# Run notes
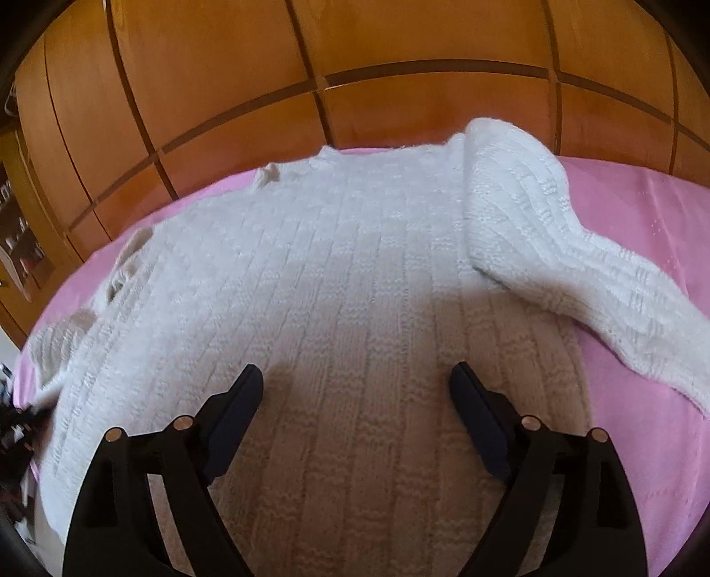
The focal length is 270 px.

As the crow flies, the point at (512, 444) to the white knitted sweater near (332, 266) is 14.6 cm.
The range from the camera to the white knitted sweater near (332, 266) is 17.8 cm.
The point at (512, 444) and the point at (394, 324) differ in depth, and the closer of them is the point at (512, 444).
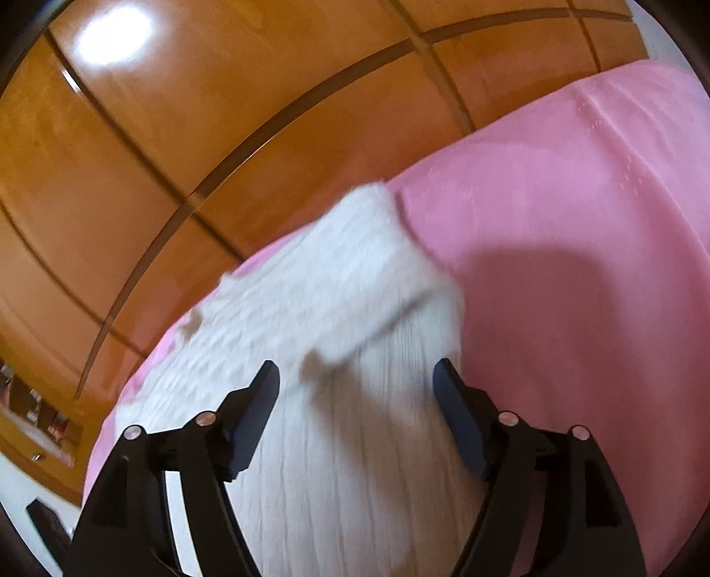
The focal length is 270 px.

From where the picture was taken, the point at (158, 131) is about 23.8 cm away.
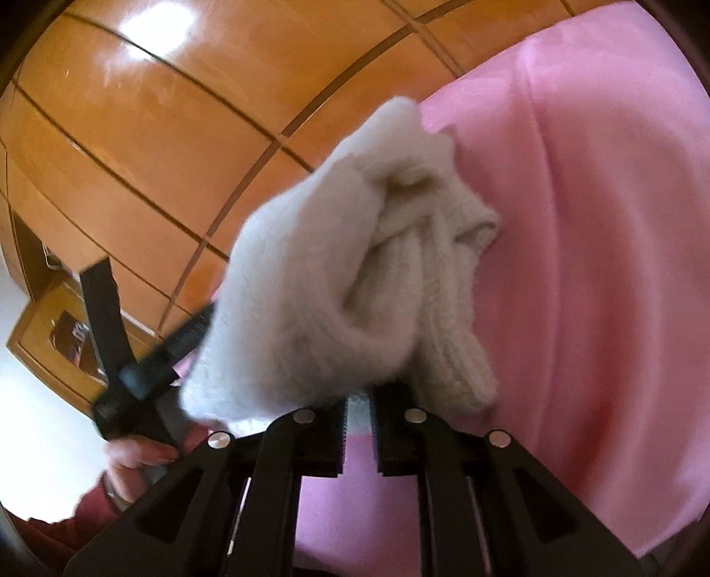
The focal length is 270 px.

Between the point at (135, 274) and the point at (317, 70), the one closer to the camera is the point at (317, 70).
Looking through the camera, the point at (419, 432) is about 7.2 cm away.
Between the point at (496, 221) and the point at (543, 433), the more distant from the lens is the point at (496, 221).
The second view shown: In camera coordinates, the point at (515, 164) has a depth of 16.8 cm.
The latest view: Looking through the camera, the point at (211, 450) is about 6.2 cm away.
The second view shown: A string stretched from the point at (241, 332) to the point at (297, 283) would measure 5.5 cm.
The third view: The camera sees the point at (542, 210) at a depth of 11.6 cm.
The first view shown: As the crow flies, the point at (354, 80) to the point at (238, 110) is 20.8 cm.
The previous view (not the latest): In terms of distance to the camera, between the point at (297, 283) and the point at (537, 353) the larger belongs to the point at (297, 283).
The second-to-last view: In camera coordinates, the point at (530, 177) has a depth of 15.0 cm.
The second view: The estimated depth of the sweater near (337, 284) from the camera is 16.1 cm.
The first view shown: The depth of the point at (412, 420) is 10.5 cm.
